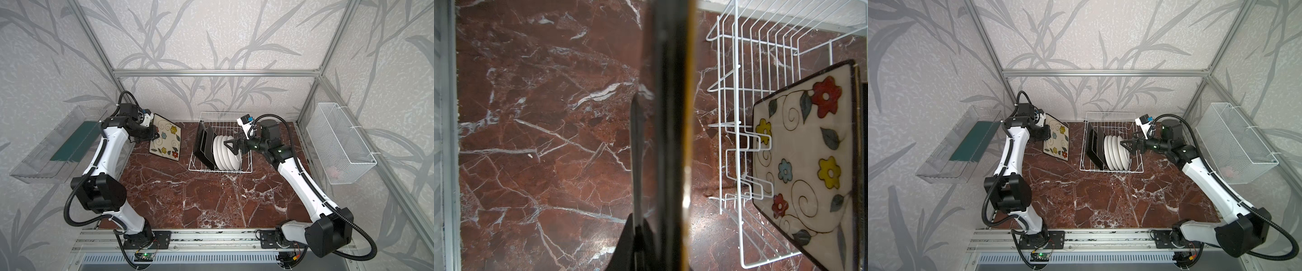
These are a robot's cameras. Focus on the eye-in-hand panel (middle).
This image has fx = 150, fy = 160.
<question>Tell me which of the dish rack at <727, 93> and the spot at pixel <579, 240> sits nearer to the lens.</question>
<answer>spot at pixel <579, 240></answer>
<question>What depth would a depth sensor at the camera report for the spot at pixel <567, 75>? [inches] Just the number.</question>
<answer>11.1</answer>
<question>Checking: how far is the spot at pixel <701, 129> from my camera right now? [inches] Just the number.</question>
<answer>13.6</answer>
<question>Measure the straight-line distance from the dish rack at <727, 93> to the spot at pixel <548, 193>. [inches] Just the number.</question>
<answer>16.6</answer>
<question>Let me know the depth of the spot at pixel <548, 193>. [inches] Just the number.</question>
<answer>10.6</answer>
